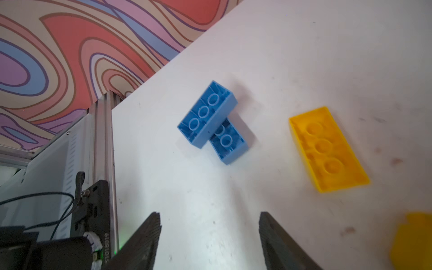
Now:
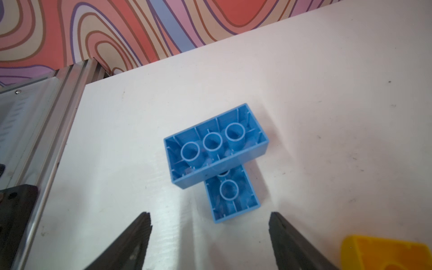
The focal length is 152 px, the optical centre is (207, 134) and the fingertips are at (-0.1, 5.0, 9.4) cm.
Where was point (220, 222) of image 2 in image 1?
[228, 163]
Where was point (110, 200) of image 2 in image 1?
[156, 171]
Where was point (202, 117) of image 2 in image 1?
[196, 101]
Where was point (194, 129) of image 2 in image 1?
[191, 111]
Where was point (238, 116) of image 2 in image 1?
[213, 90]
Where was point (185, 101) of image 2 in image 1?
[182, 94]
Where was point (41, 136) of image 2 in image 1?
[95, 152]
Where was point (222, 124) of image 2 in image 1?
[205, 100]
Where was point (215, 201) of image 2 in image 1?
[220, 148]
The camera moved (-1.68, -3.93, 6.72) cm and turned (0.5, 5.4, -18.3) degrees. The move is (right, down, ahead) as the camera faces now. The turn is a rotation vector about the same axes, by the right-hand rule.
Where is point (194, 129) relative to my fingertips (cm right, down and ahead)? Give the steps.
Same point in image 1: (191, 111)
Lens distortion: small, but non-square pixels can throw off triangulation
Estimated depth ≈ 11.3 cm
Right of the camera = (x − centre x) × depth ÷ focal length = (194 − 207) × 11.3 ÷ 152 = -1.0 cm
Down from the camera = (y − centre y) × depth ÷ focal length = (129 − 134) × 11.3 ÷ 152 = -0.4 cm
From the fingertips = (right, down, depth) − fingertips = (-1.0, -0.4, 11.3) − (-0.1, 5.0, 9.4) = (-0.9, -5.4, 1.9) cm
Would closing now pinch that exact spot? no
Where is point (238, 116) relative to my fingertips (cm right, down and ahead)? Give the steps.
Same point in image 1: (213, 90)
Lens distortion: small, but non-square pixels can throw off triangulation
Estimated depth ≈ 11.0 cm
Right of the camera = (x − centre x) × depth ÷ focal length = (238 − 207) × 11.0 ÷ 152 = 2.2 cm
Down from the camera = (y − centre y) × depth ÷ focal length = (116 − 134) × 11.0 ÷ 152 = -1.3 cm
From the fingertips = (right, down, depth) − fingertips = (2.2, -1.3, 11.0) − (-0.1, 5.0, 9.4) = (2.3, -6.3, 1.6) cm
Would closing now pinch that exact spot? no
